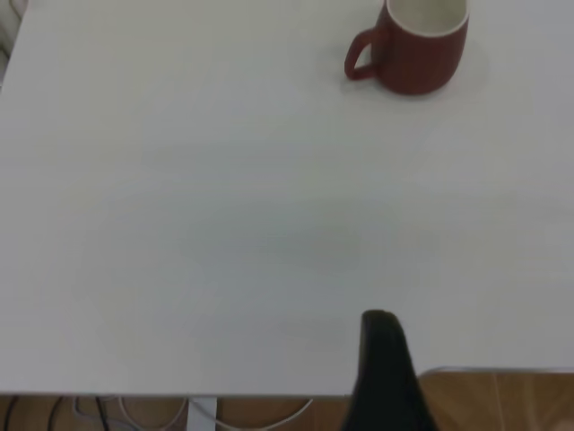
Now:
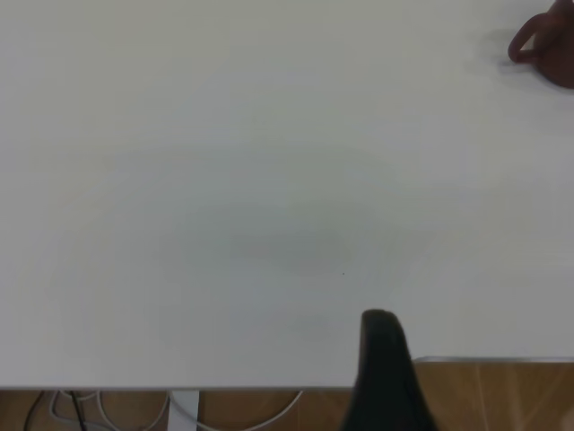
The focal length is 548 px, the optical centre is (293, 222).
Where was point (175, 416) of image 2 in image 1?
[195, 414]
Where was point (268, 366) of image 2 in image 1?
[284, 375]
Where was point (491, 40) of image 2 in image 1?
[507, 51]
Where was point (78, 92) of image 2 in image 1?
[101, 106]
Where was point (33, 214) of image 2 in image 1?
[59, 225]
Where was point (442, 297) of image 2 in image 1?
[455, 308]
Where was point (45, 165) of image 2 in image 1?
[70, 177]
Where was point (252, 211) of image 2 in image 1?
[269, 222]
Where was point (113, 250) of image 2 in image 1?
[135, 261]
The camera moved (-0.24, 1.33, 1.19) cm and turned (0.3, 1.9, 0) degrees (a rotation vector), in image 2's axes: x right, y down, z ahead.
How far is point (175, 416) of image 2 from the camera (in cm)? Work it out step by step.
In image 1: (195, 414)
Lens distortion: small
Corrected for the turn = (195, 414) rotated by (-0.3, -1.9, 0) degrees = (176, 418)
Shift in y = 418 - 416 = 2 px, too small to triangulate
Estimated depth ≈ 123.5 cm
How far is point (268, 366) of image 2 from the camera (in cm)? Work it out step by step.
In image 1: (284, 375)
Lens distortion: small
Corrected for the turn = (284, 375) rotated by (-0.3, -1.9, 0) degrees = (266, 378)
Shift in y = 378 - 366 = 12 px
Pixels from centre = 378 - 222 = 156 px
Depth = (focal length × move down - pixels from centre × move ahead) / shift = (548 × 1.33 - 156 × 1.19) / 12 = (728.84 - 185.64) / 12 = 543.2 / 12 = 45.3 cm
